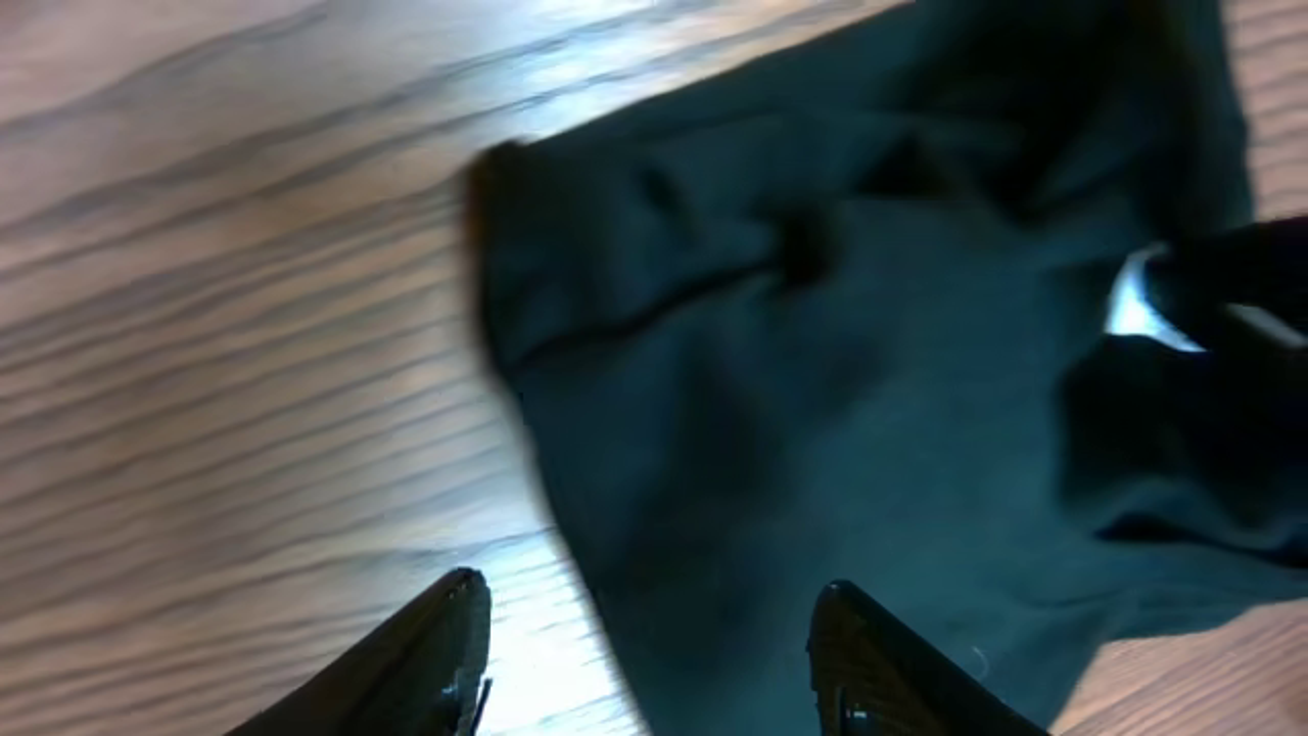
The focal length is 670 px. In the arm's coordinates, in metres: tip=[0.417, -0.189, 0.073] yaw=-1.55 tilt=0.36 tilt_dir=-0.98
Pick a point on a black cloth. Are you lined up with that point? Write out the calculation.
Black cloth: pixel (802, 256)
Spot straight below the gripper: (561, 429)
Gap right in the picture ≈ 0.062 m
Gap up in the picture ≈ 0.042 m
Picture right, in the arm's axes = (cos(yaw), sin(yaw)) = (cos(-1.55), sin(-1.55)) = (0.021, -1.000)
Picture up, in the arm's axes = (-sin(yaw), cos(yaw)) = (1.000, 0.021)
Move = gap right · picture right + gap up · picture up = 0.062 · (0.021, -1.000) + 0.042 · (1.000, 0.021) = (0.043, -0.061) m
Goal = tip + move = (0.417, -0.189) + (0.043, -0.061) = (0.460, -0.250) m
Distance to move = √(0.043² + (-0.061)²) = 0.075 m
Lined up (within 0.02 m)? 0.075 ≥ 0.02, so no
